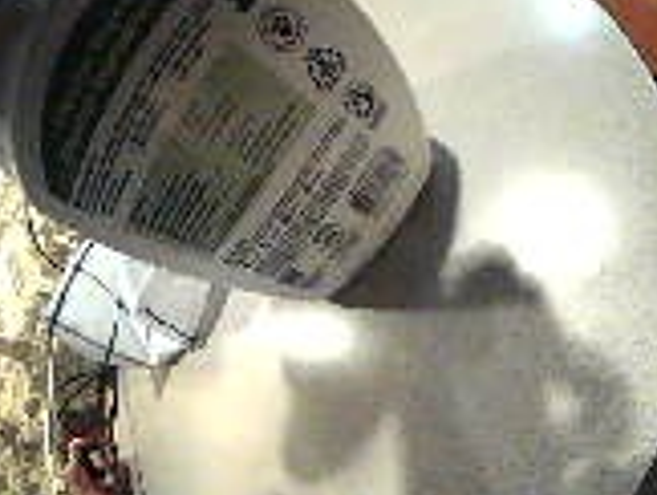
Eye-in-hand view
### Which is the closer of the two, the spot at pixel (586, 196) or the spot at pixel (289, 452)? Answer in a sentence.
The nearer to the camera, of the spot at pixel (586, 196) and the spot at pixel (289, 452), is the spot at pixel (586, 196).

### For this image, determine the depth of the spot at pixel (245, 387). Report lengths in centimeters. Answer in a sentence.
In this image, the depth of the spot at pixel (245, 387) is roughly 17.4 centimeters.

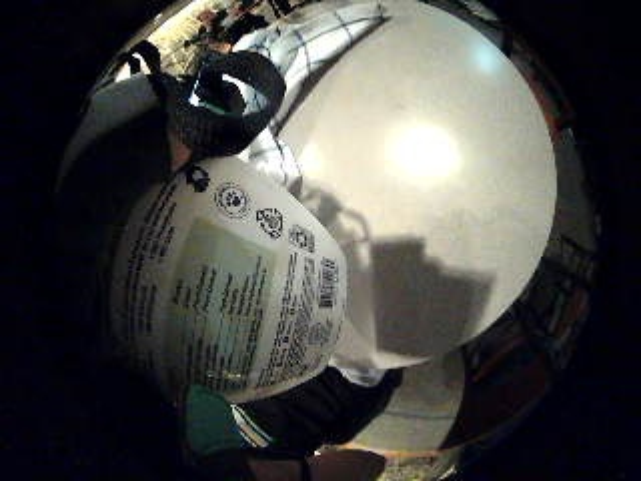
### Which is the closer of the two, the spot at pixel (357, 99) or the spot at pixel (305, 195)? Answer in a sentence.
The nearer to the camera, of the spot at pixel (357, 99) and the spot at pixel (305, 195), is the spot at pixel (357, 99).

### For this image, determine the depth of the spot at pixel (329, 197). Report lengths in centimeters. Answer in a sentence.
In this image, the depth of the spot at pixel (329, 197) is roughly 14.6 centimeters.

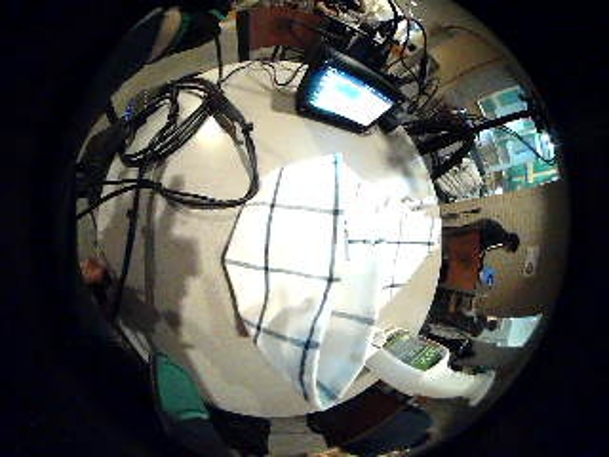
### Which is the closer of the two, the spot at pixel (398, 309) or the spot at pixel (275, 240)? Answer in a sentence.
The nearer to the camera, of the spot at pixel (398, 309) and the spot at pixel (275, 240), is the spot at pixel (275, 240).

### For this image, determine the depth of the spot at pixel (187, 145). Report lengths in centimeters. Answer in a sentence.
In this image, the depth of the spot at pixel (187, 145) is roughly 12.0 centimeters.

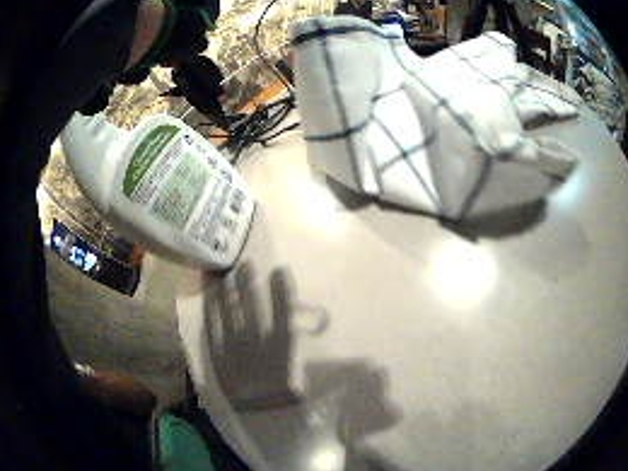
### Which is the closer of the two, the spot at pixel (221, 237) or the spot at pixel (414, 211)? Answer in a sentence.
The nearer to the camera, of the spot at pixel (221, 237) and the spot at pixel (414, 211), is the spot at pixel (414, 211).

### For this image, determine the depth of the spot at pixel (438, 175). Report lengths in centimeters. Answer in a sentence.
In this image, the depth of the spot at pixel (438, 175) is roughly 8.6 centimeters.

